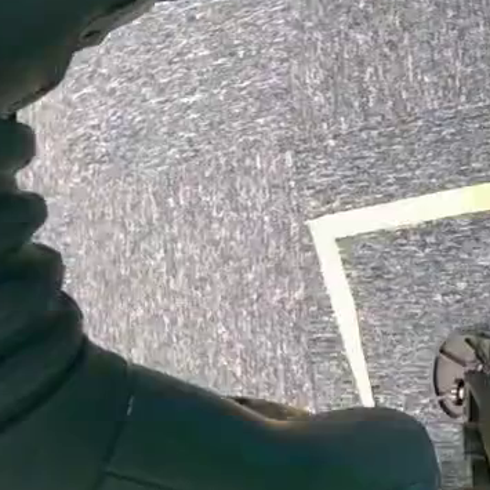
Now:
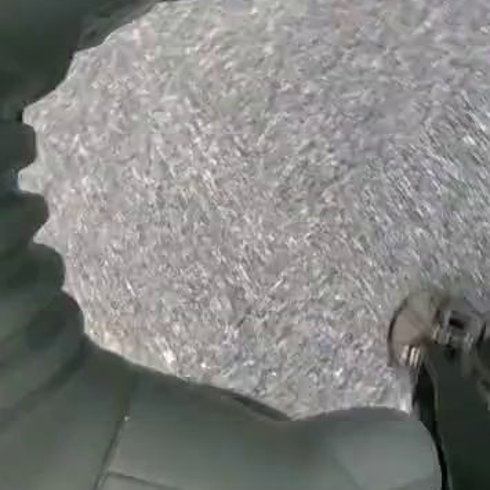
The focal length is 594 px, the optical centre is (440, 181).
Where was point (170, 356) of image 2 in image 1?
hidden
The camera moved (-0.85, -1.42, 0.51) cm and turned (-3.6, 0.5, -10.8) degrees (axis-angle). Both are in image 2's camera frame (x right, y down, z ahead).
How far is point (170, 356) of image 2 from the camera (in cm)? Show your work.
Match in image 1: hidden, so can't triangulate
Depth ~ 37.0 cm
